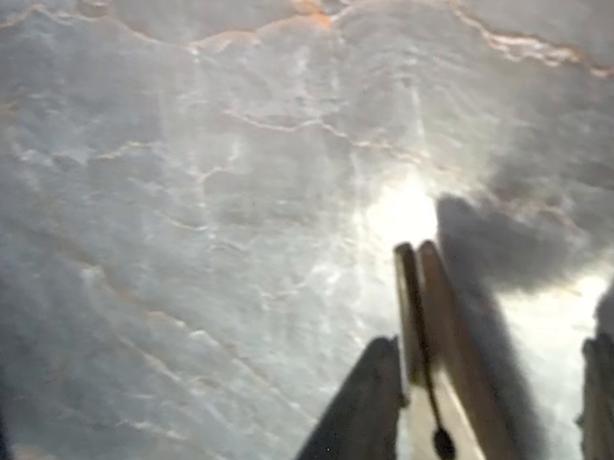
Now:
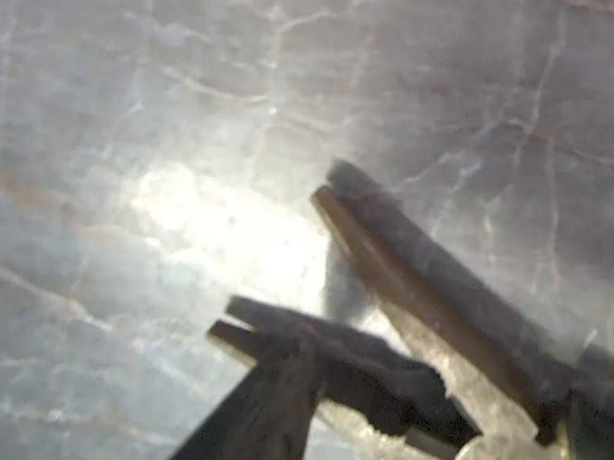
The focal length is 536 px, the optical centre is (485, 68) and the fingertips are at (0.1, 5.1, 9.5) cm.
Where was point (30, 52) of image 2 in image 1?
[98, 204]
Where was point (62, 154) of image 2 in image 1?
[127, 266]
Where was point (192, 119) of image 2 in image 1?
[175, 243]
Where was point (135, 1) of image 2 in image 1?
[130, 170]
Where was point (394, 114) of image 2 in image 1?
[276, 236]
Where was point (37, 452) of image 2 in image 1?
[169, 456]
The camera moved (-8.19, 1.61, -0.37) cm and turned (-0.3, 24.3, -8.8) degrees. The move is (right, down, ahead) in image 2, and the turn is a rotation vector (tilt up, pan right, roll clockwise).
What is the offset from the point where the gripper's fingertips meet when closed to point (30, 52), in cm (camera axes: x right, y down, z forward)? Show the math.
Match in image 1: (98, 204)
Lens distortion: small
With the camera's turn undone = (98, 204) rotated by (0.3, -24.3, 8.8) degrees = (-481, 163)
Shift in x = -481 - 30 = -511 px
Pixels from centre = -481 - 485 = -966 px
Depth = (focal length * move right - pixels from centre * move ahead) / shift = (536 * (-8.19) - (-966) * (-0.37)) / (-511) = (-4389.84 - 357.42) / (-511) = -4747.26 / (-511) = 9.3 cm
Right of the camera = (x - centre x) * depth / focal length = (30 - 485) * 9.3 / 536 = -7.9 cm
Down from the camera = (y - centre y) * depth / focal length = (52 - 68) * 9.3 / 536 = -0.3 cm
Offset = (right, down, depth) - fingertips = (-7.9, -0.3, 9.3) - (0.1, 5.1, 9.5) = (-8.0, -5.4, -0.2) cm
Between the fingers? no
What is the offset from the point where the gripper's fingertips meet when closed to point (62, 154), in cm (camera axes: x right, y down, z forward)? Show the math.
Match in image 1: (127, 266)
Lens distortion: small
With the camera's turn undone = (127, 266) rotated by (0.3, -24.3, 8.8) degrees = (-425, 264)
Shift in x = -425 - 62 = -487 px
Pixels from centre = -425 - 485 = -910 px
Depth = (focal length * move right - pixels from centre * move ahead) / shift = (536 * (-8.19) - (-910) * (-0.37)) / (-487) = (-4389.84 - 336.7) / (-487) = -4726.54 / (-487) = 9.7 cm
Right of the camera = (x - centre x) * depth / focal length = (62 - 485) * 9.7 / 536 = -7.7 cm
Down from the camera = (y - centre y) * depth / focal length = (154 - 68) * 9.7 / 536 = 1.6 cm
Offset = (right, down, depth) - fingertips = (-7.7, 1.6, 9.7) - (0.1, 5.1, 9.5) = (-7.8, -3.5, 0.2) cm
Between the fingers? no
